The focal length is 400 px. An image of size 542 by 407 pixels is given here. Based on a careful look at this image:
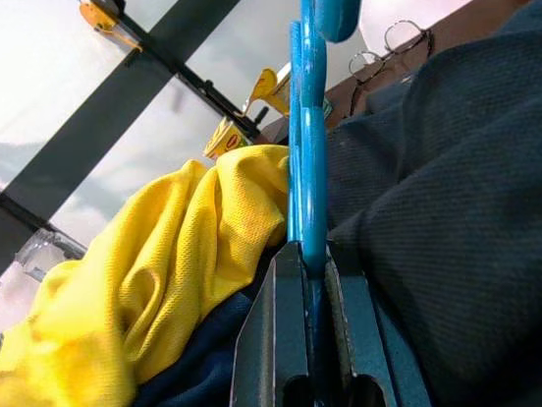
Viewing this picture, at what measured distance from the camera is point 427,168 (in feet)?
0.296

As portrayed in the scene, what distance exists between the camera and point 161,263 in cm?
16.4

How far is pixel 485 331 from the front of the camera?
0.233 feet

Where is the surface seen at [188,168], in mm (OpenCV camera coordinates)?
(-44, -19, 211)

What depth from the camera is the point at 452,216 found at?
8.2 cm

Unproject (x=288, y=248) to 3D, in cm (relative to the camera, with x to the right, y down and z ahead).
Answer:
(0.4, 1.1, 9.6)

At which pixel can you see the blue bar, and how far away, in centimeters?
[308, 165], 9.2 centimeters

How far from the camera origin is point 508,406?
0.241ft

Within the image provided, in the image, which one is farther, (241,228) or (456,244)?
(241,228)

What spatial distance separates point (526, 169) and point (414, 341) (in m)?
0.038

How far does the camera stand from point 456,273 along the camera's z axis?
3.04 inches

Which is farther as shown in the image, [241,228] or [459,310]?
[241,228]

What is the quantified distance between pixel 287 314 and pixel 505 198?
0.046 meters

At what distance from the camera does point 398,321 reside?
0.078 m

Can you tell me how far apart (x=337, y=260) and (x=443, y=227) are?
24mm

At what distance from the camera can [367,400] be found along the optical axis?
0.066 meters

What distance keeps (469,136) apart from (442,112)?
1.8 cm
